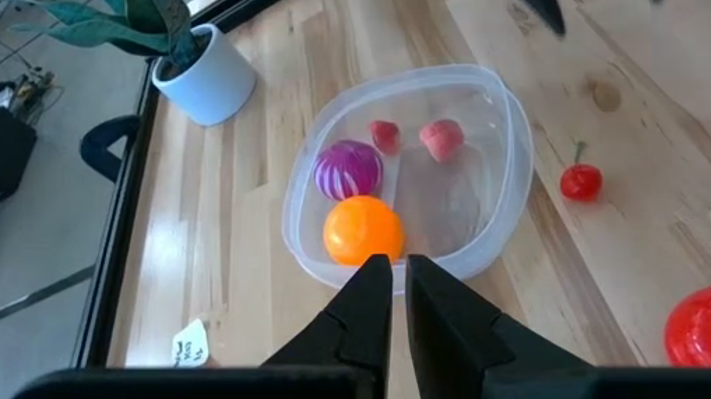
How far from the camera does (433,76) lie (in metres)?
0.40

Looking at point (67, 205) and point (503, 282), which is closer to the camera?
point (503, 282)

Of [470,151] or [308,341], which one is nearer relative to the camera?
[308,341]

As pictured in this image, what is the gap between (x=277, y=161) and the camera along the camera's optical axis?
0.44 m

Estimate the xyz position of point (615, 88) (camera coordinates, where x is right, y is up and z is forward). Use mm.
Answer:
(179, 76, 306)

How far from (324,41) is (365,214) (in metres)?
0.29

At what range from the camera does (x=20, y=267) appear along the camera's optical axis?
96.63 inches

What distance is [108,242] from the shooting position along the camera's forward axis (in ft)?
1.58

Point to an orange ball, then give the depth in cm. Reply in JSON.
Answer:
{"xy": [363, 229], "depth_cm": 29.4}

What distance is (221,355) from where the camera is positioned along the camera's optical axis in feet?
1.13

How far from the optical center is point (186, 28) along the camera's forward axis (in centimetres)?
47.1

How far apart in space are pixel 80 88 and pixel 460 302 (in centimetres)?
416.6

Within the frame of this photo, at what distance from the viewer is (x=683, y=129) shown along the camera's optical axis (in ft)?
0.88

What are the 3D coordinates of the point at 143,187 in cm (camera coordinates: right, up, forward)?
(-24.9, 1.4, 53.3)

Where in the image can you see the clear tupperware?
[507, 154]

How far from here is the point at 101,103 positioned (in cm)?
314.3

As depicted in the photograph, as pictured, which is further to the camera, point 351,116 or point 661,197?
point 351,116

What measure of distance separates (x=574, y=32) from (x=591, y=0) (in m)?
0.04

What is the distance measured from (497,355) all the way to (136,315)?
0.43 m
